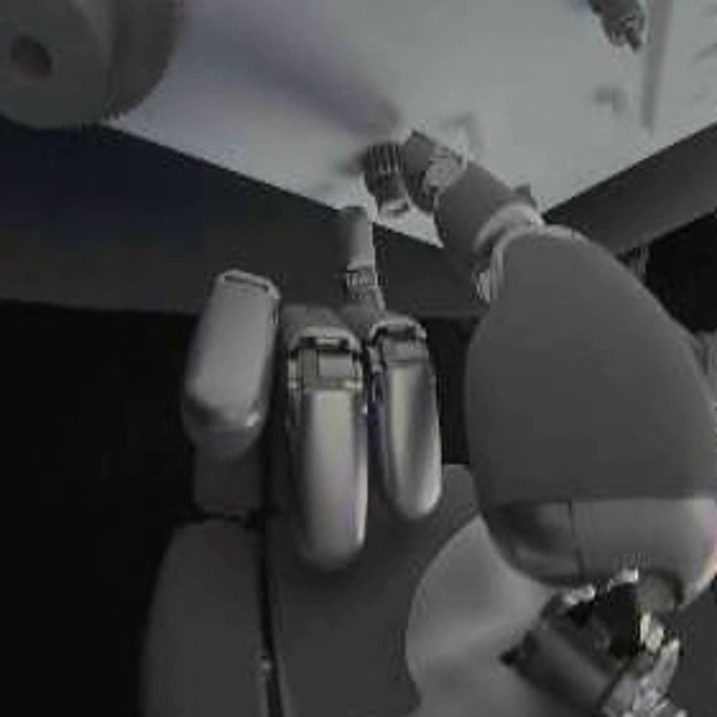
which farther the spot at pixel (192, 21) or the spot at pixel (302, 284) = spot at pixel (302, 284)
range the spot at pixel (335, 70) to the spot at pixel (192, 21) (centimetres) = 4.4
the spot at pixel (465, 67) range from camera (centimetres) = 9.3
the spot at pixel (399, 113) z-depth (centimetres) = 11.1
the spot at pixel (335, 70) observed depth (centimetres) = 8.9
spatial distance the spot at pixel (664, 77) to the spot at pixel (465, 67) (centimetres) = 10.0
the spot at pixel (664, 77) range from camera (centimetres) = 8.6
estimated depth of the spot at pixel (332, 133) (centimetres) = 11.6
